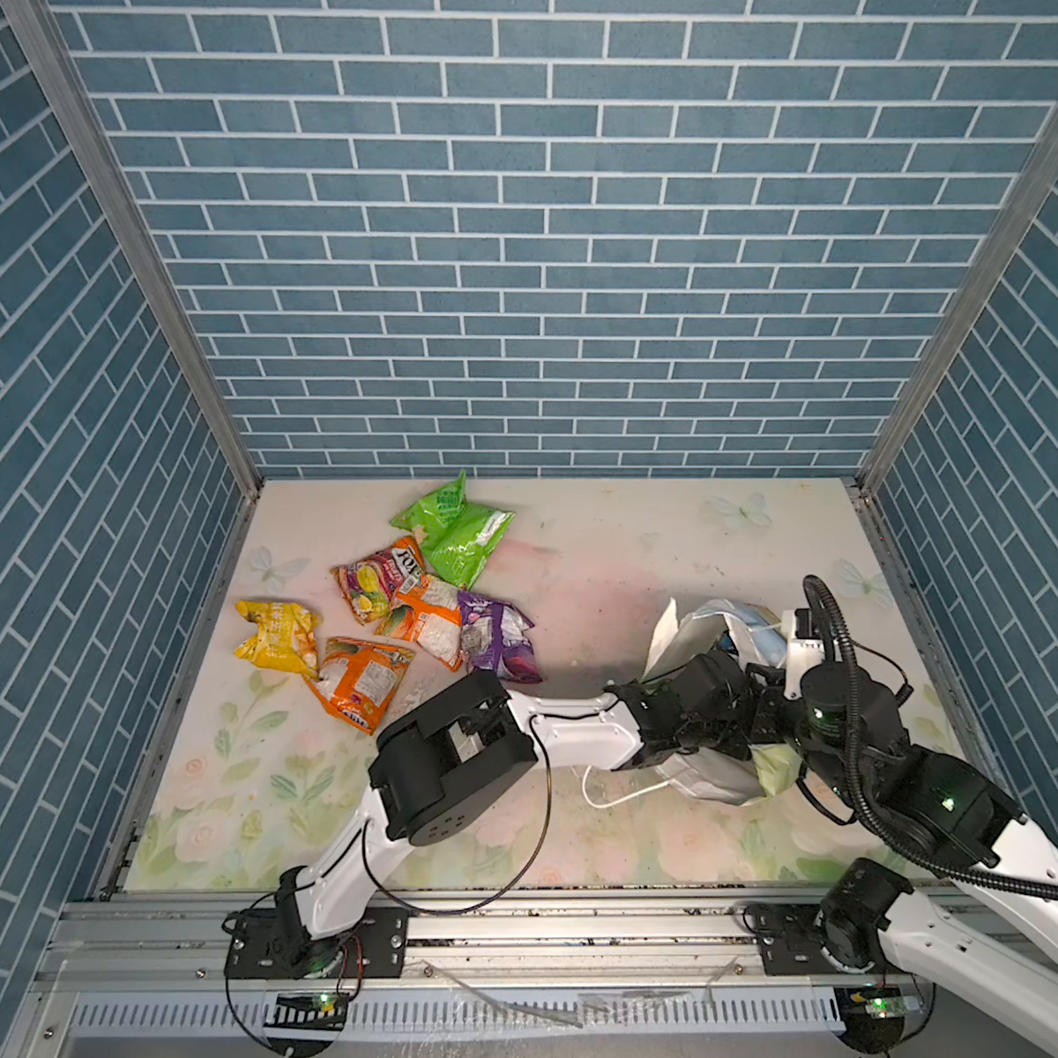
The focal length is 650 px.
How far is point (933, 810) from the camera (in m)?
0.50
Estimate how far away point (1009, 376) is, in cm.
92.1
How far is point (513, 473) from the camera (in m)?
1.28
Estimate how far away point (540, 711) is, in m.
0.57
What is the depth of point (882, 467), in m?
1.25
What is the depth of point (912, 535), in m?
1.16
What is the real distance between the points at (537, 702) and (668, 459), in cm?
76.7
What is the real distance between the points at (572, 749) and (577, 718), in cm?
2.9
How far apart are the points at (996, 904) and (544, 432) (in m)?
0.92
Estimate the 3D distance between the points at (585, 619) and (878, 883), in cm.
52.0
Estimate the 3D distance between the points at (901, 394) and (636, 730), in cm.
84.7
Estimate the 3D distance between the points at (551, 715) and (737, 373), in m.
0.76
